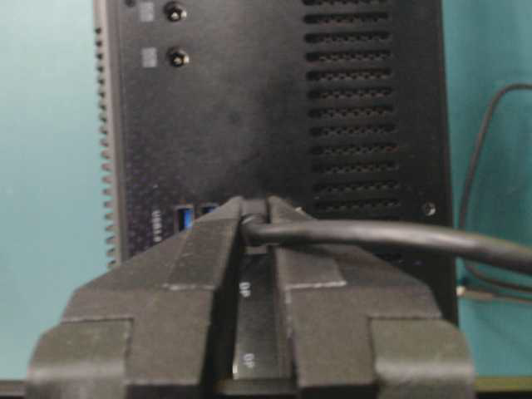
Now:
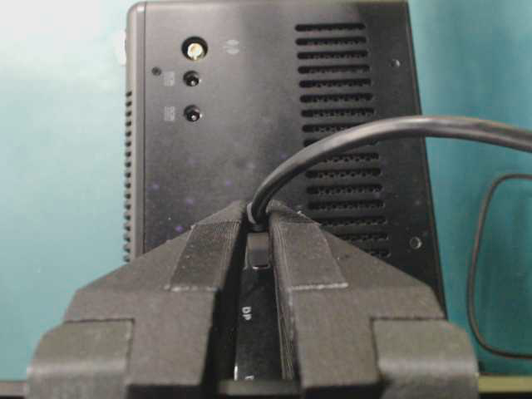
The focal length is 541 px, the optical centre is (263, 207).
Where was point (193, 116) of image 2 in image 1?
[177, 59]
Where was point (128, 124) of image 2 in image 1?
[100, 69]
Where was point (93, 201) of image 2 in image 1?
[63, 116]
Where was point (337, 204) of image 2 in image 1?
[345, 166]
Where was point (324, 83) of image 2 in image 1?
[333, 17]
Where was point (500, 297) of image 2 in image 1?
[492, 213]
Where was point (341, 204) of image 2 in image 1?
[348, 165]
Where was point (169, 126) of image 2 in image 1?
[150, 74]
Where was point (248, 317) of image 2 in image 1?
[247, 293]
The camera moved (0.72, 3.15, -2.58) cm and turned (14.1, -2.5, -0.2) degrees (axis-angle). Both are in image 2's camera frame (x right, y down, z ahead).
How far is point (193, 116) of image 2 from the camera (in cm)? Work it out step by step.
Match in image 1: (177, 59)
Lens distortion: small
Corrected for the turn = (177, 59) rotated by (-14.1, 2.5, 0.2) degrees = (204, 196)
Shift in y = 196 - 116 = 80 px
Pixels from centre = 196 - 207 = -11 px
Depth = (focal length * move down - pixels from centre * move ahead) / shift = (541 * 3.15 - (-11) * (-2.58)) / 80 = (1704.15 - 28.38) / 80 = 1675.77 / 80 = 20.9 cm
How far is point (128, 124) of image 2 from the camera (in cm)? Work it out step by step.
Match in image 1: (100, 69)
Lens distortion: small
Corrected for the turn = (100, 69) rotated by (-14.1, 2.5, 0.2) degrees = (130, 205)
Shift in y = 205 - 124 = 81 px
Pixels from centre = 205 - 207 = -2 px
Depth = (focal length * move down - pixels from centre * move ahead) / shift = (541 * 3.15 - (-2) * (-2.58)) / 81 = (1704.15 - 5.16) / 81 = 1698.99 / 81 = 21.0 cm
